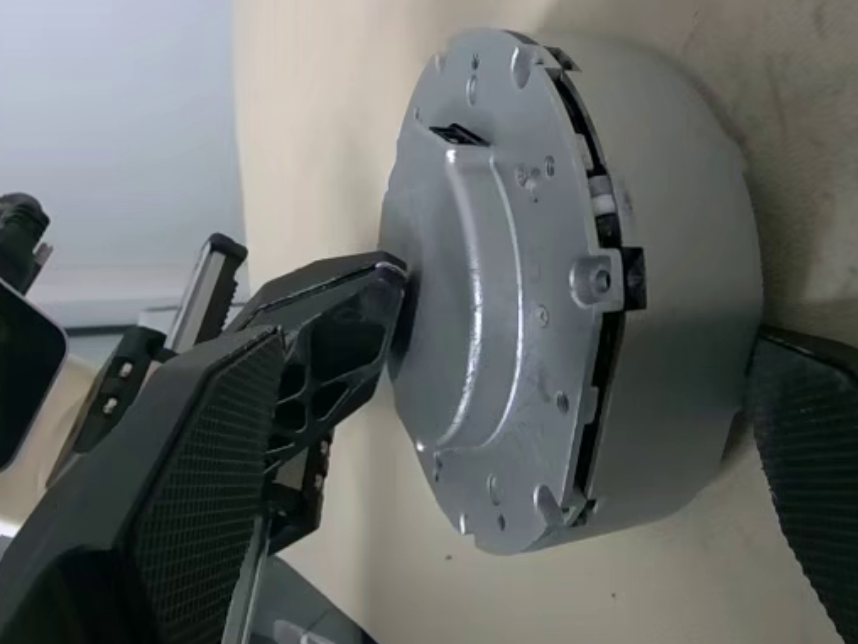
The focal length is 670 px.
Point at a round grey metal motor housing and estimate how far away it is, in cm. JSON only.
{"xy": [666, 288], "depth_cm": 8.2}
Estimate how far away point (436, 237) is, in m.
0.118
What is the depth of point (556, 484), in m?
0.087
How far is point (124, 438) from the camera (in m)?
0.066
